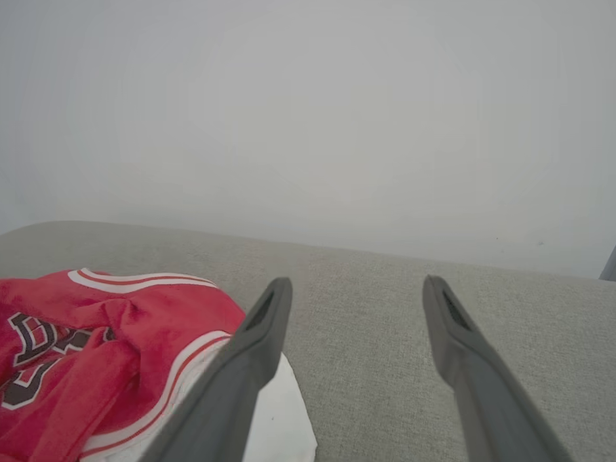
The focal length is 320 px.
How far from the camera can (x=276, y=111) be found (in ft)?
1.61

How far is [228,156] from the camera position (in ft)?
1.83

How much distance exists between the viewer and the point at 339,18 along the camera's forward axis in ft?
1.31

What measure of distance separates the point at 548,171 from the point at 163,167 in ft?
2.04

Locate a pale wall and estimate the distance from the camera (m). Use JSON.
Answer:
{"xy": [351, 125], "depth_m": 0.466}

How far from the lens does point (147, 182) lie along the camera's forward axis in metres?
0.65

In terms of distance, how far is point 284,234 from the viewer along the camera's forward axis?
1.998 ft

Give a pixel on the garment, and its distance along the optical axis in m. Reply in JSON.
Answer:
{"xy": [127, 323], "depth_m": 0.277}

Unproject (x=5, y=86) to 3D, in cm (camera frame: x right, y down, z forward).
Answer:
(-55.3, -26.5, 63.9)

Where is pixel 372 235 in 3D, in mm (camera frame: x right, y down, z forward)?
(112, 8, 552)

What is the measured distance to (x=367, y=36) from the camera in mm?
400

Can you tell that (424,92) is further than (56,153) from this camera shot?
No

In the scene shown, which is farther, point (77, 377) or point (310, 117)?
point (310, 117)

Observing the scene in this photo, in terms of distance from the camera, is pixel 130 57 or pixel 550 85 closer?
pixel 550 85

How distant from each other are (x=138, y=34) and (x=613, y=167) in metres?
0.69

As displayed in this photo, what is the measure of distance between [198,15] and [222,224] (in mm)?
338

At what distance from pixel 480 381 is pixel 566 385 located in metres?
0.24

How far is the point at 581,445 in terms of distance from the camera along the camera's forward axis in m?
0.19

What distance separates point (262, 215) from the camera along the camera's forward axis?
1.973ft
